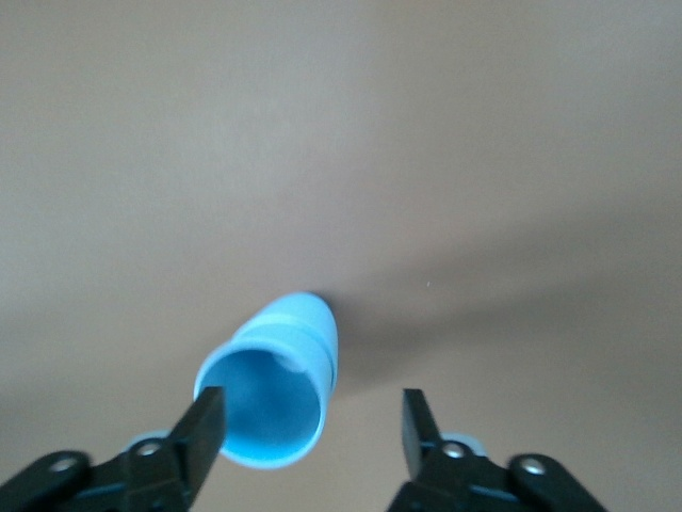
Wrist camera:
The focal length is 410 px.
the light-blue cup distance (gripper tips): 6.2 cm.
